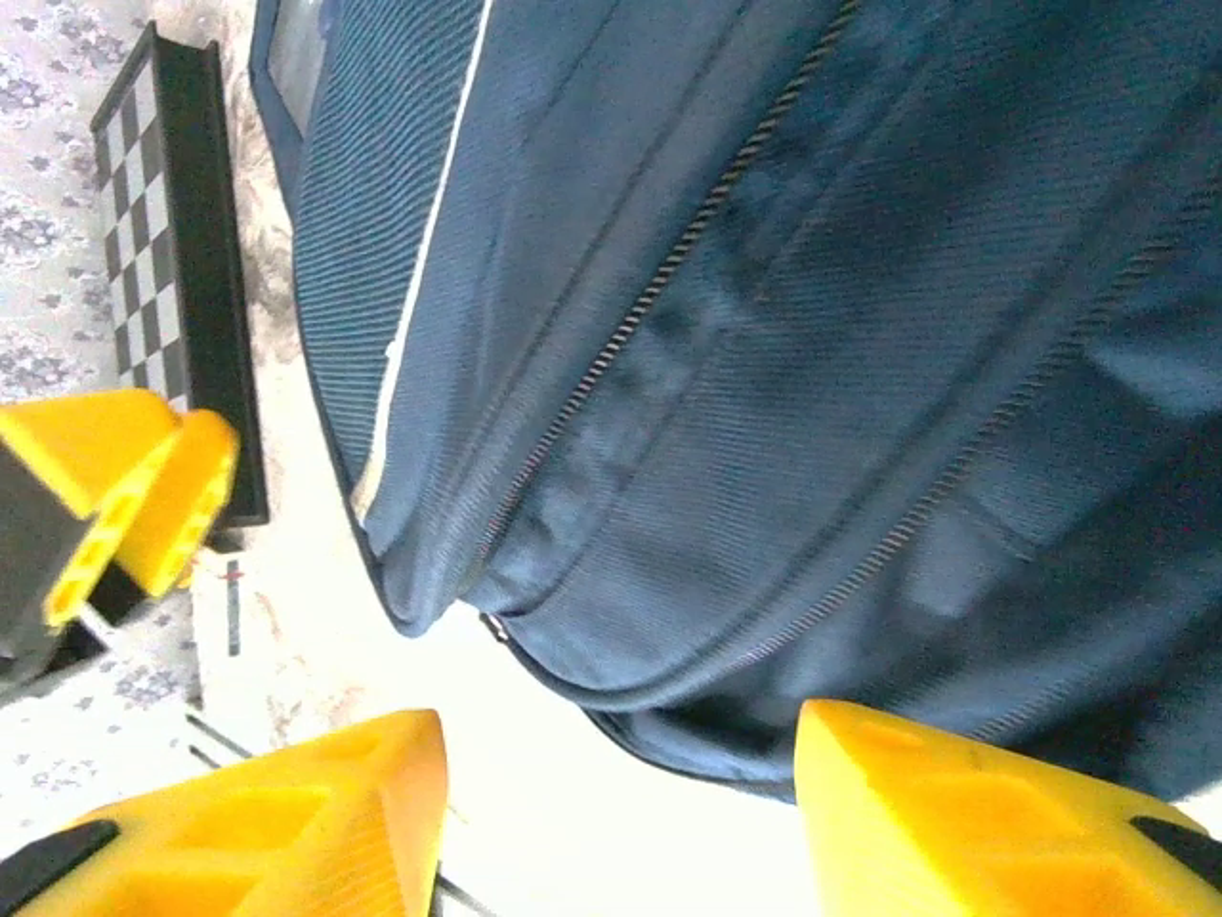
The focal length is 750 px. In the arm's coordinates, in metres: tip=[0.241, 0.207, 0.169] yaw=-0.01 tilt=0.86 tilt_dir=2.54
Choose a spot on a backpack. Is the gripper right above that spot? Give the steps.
Backpack: at (766, 342)
Going straight down, the gripper lands at: (1006, 575)
Offset right in the image ~ 0.004 m
Offset up in the image ~ 0.051 m
Image right, in the arm's axes = (cos(yaw), sin(yaw)) = (cos(-0.01), sin(-0.01)) = (1.000, -0.010)
Image up, in the arm's axes = (-sin(yaw), cos(yaw)) = (0.010, 1.000)
Move = offset right * image right + offset up * image up = 0.004 * (1.000, -0.010) + 0.051 * (0.010, 1.000) = (0.005, 0.051) m
Target = tip + move = (0.241, 0.207) + (0.005, 0.051) = (0.246, 0.258) m
Length of the move = sqrt(0.005**2 + 0.051**2) = 0.051 m
Lined up (within 0.02 m)? 0.051 >= 0.02, so no
